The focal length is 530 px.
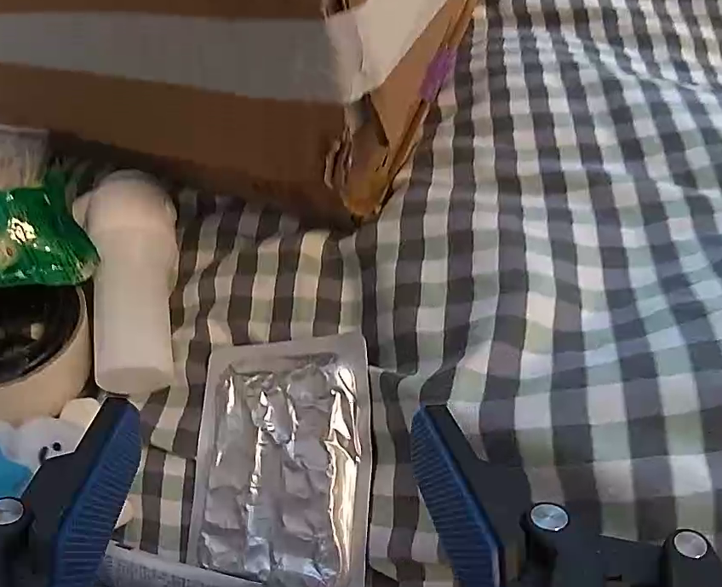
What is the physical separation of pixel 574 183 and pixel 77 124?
218 mm

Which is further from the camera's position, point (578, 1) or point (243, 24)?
point (578, 1)

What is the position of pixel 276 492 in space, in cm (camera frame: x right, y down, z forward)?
(-2.7, 6.7, 16.6)

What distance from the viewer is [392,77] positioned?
0.167m

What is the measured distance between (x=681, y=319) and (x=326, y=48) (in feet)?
0.404

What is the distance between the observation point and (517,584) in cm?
6.9

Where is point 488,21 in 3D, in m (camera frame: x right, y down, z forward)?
(0.086, -0.168, 0.294)

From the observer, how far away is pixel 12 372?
164 millimetres

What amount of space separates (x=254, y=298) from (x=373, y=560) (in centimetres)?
11.1

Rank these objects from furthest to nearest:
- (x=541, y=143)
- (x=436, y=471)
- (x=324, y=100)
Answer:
(x=541, y=143)
(x=324, y=100)
(x=436, y=471)

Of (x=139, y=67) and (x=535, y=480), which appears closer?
(x=535, y=480)

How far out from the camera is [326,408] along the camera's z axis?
0.173 meters

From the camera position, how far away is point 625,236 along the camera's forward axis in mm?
171

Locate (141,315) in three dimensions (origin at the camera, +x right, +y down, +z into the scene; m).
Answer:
(-0.086, 0.009, 0.195)

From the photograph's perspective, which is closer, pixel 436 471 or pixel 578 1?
pixel 436 471

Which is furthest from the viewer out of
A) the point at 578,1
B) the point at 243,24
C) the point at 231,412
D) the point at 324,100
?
the point at 578,1

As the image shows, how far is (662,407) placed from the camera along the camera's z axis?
0.360 feet

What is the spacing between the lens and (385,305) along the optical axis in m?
0.185

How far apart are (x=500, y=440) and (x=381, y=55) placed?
11.7 cm

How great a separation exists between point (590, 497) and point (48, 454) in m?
0.170

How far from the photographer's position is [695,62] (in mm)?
239

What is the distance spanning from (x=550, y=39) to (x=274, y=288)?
0.209m

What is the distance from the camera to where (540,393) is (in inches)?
5.07
